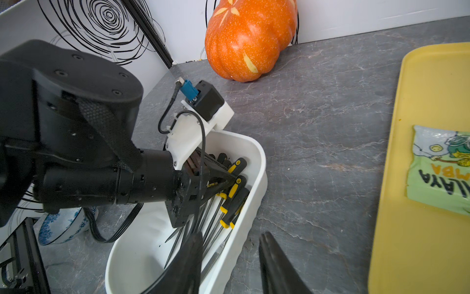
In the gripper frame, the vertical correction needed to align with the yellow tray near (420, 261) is 0.072 m down.
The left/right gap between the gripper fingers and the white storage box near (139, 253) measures 0.150 m to the left.
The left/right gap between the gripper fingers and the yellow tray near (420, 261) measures 0.178 m to the right.
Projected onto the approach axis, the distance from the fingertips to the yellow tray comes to 0.032 m.
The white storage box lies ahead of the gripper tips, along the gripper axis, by 0.104 m.
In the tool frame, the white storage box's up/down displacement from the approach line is 0.179 m down.
